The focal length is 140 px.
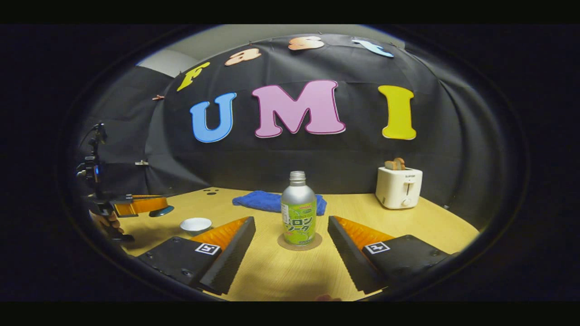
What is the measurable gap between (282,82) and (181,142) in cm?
62.9

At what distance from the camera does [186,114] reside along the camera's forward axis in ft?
1.609

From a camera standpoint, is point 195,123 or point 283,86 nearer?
point 283,86

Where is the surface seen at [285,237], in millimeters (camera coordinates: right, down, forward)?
(-11, 154, 264)

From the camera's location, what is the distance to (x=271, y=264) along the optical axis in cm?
19.5

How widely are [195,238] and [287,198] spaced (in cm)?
17.3

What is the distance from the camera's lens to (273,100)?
18.47 inches

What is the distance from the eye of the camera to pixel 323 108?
17.72 inches

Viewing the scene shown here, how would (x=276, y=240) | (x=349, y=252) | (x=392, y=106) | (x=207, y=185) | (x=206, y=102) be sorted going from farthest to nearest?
(x=207, y=185), (x=206, y=102), (x=392, y=106), (x=276, y=240), (x=349, y=252)

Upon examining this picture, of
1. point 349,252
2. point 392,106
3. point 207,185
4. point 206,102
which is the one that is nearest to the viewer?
point 349,252

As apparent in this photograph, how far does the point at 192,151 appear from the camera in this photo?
607 mm

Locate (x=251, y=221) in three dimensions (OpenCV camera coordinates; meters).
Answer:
(-0.042, 0.059, 0.137)

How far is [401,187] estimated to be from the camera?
310mm

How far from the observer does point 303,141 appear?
0.521m

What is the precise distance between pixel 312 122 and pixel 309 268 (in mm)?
510

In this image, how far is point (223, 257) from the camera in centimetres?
6.3

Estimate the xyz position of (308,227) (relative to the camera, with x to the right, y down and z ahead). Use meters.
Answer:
(0.034, 0.114, 0.240)

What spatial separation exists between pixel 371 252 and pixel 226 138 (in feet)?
2.221

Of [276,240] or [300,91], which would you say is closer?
[276,240]

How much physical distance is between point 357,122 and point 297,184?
0.404 meters

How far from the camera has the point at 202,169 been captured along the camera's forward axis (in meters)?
0.675

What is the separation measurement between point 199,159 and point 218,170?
0.497 ft

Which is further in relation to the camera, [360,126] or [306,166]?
[306,166]
